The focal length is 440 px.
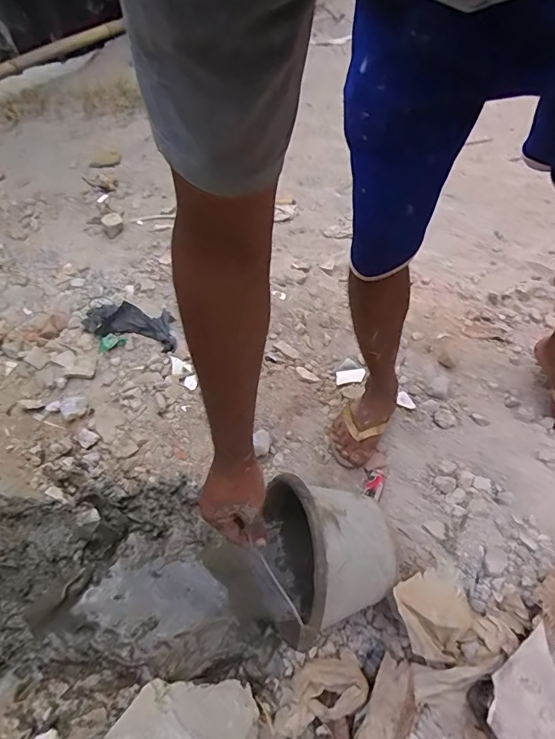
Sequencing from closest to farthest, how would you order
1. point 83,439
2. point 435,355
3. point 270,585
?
point 270,585, point 83,439, point 435,355

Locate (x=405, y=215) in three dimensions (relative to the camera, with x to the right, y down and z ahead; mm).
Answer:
(176, -213, 612)

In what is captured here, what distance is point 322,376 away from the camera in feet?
3.574

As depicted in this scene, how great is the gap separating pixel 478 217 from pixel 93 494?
4.687ft

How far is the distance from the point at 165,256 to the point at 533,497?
1.211 metres

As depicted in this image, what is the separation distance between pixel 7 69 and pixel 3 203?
3.308ft

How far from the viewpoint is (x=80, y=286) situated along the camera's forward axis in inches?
50.35

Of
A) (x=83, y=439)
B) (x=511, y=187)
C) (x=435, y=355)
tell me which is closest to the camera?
(x=83, y=439)

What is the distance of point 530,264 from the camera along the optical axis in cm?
135.8

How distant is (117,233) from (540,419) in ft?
4.500

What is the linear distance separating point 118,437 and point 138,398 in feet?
0.359

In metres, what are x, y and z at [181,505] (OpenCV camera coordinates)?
(-0.185, 0.262, 0.852)

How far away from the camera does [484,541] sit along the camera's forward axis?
2.548 feet

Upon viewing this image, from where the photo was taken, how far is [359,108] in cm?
54.4

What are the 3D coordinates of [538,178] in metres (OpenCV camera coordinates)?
(0.909, -0.667, 1.543)

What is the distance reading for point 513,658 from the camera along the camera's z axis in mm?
601

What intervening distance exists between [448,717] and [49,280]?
1.386 m

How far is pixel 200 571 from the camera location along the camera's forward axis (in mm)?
776

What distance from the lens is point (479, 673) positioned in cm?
61.6

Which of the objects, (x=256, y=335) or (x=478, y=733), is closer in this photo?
(x=256, y=335)

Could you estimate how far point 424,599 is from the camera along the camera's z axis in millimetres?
624

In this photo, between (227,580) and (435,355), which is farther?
(435,355)
